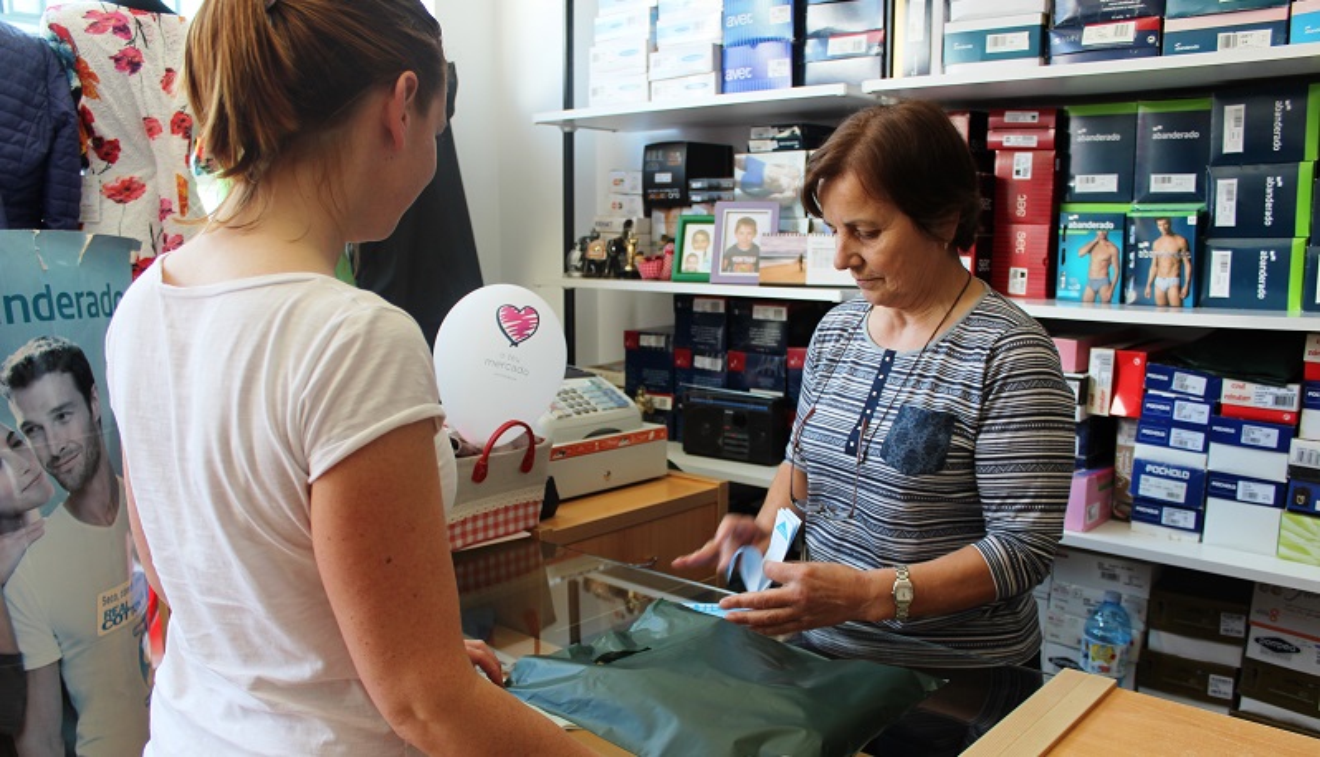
Determine the physical width of the paper gift bag near (500, 490). Tell me briefly.
The paper gift bag near (500, 490): about 0.18 m.
Estimate the actual length of the stacked boxes near (1026, 205). Tell me briefly.
Looks like 0.29 m.
Which is the far one, the necklace near (907, 377) or the paper gift bag near (500, 490)? Tell me briefly.
the paper gift bag
Checking: how far is the blue box near (1226, 32) from my camera right now? Tell me briefly.
Approximately 2.07 m.
